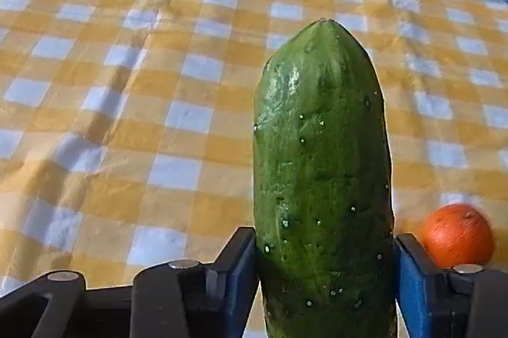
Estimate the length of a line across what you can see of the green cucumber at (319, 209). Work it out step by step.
True size ≈ 3.2 cm
Endpoints: (252, 212), (391, 206)
Apparent size = √((391 - 252)² + (212 - 206)²) = 139 px
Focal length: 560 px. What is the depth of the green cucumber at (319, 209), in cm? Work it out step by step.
Depth = focal length · true size / apparent size = 560 · 3.2 / 139 = 12.9 cm
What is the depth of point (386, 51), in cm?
49.6
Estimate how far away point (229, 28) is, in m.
0.47
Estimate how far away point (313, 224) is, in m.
0.12
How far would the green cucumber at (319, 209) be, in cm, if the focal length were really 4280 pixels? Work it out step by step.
Depth = focal length · true size / apparent size = 4280 · 3.2 / 139 = 98.5 cm
